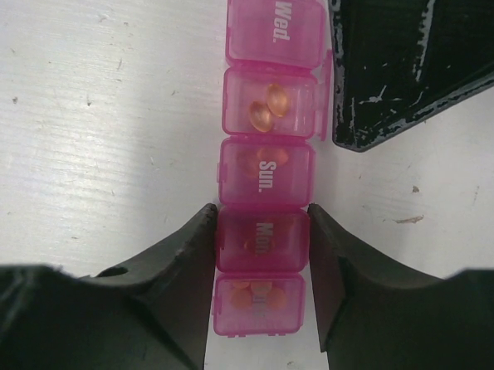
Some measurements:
Operator: The lid at (251,304) closer than 56 mm to the fingertips? Return a boolean.
Robot: true
